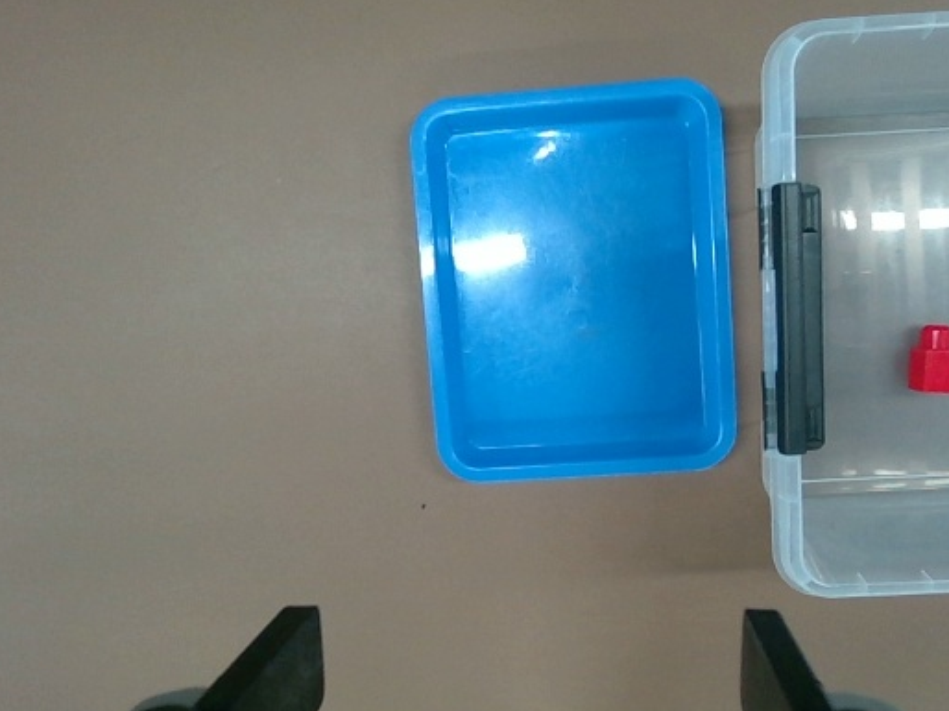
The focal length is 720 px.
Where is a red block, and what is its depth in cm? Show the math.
Pixel: (933, 359)
Edge pixels: (935, 325), (935, 394)
Span in the image = 394 - 325 = 69 px
Real span: about 5.9 cm
Depth = focal length * real span / span in the image = 720 * 5.9 / 69 = 61.6 cm
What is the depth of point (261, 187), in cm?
64.3
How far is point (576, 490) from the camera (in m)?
0.67
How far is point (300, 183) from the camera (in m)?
0.64
